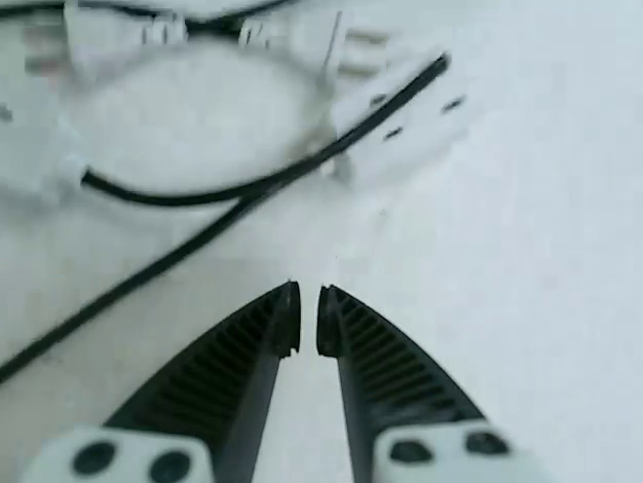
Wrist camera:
From the viewpoint of this photo, pixel (634, 269) is 6.7 inches away.
Of the two, pixel (215, 379) and pixel (281, 140), the one nearest the camera is pixel (215, 379).
Pixel (215, 379) and pixel (281, 140) sit about 3.9 inches from each other.
Going straight from pixel (47, 99) to pixel (53, 267) covers 2.4 inches.
The depth at pixel (47, 99) is 6.5 inches.
